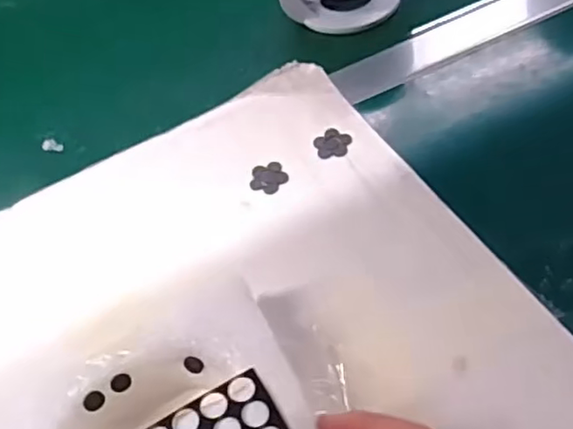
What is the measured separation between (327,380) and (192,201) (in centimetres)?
16.3

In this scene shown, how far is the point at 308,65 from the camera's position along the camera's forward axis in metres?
0.483

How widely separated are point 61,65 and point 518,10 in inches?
34.87

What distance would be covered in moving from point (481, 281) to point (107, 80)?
1.050 metres

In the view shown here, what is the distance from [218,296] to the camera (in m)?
0.350

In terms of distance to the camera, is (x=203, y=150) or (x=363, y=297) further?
(x=203, y=150)

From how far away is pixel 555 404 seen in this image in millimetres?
304

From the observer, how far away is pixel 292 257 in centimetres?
38.7

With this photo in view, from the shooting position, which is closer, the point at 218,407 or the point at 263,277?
the point at 218,407

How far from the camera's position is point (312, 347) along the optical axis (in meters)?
0.344

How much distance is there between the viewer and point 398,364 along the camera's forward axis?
331 mm

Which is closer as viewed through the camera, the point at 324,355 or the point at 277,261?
the point at 324,355

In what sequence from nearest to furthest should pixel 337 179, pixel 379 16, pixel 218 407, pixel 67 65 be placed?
pixel 218 407
pixel 337 179
pixel 379 16
pixel 67 65

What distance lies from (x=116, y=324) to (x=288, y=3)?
324 millimetres

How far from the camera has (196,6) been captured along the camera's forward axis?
4.104ft

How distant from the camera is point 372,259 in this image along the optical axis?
1.256 ft

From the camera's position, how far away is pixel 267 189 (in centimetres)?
42.6

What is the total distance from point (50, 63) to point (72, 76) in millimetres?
44

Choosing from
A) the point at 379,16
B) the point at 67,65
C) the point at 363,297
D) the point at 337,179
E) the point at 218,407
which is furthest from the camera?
the point at 67,65

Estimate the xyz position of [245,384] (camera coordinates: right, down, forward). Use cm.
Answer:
(-1.6, 7.0, 25.5)

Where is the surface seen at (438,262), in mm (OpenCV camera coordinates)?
(92, 29, 371)

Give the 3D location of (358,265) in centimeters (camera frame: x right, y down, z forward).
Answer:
(4.5, 3.2, 38.1)

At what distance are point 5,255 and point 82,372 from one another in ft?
0.496
